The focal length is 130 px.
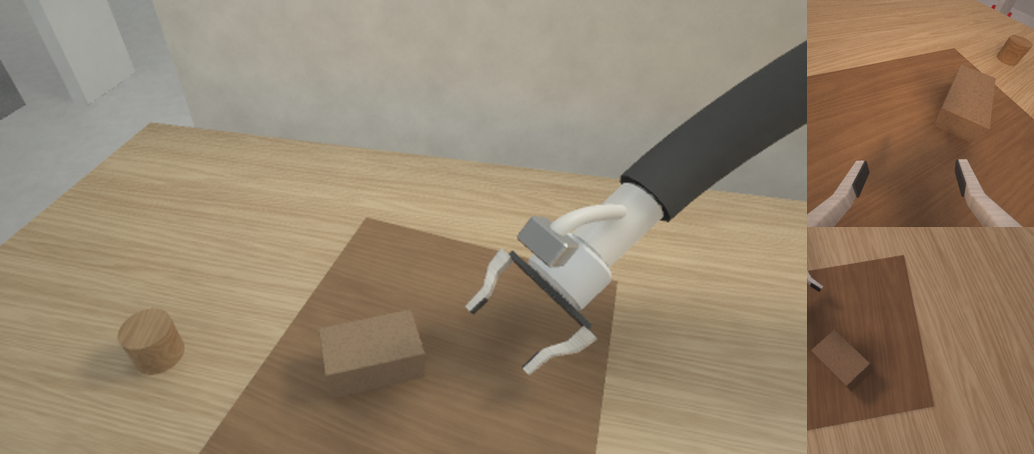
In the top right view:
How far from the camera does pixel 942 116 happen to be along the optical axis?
15.3 cm

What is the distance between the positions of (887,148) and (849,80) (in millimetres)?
126

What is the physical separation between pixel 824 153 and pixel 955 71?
9.47 inches

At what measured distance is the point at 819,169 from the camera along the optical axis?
128 mm

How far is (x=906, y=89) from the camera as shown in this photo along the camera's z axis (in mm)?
207

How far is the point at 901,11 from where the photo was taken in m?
0.380

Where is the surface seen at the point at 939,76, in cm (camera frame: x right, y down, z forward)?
(3.5, -6.9, 23.8)

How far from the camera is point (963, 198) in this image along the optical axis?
0.437 feet

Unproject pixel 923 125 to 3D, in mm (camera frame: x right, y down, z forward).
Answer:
(4, 16, 174)

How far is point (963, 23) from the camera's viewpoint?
40.3 centimetres

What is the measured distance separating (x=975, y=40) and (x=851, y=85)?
33.4 cm

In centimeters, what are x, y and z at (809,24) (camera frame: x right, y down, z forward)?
(-23.4, -18.7, 26.9)

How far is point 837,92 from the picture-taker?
7.18 inches

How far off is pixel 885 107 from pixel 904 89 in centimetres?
4.6

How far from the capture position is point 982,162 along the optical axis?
0.519ft

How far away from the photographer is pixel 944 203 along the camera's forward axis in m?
0.128
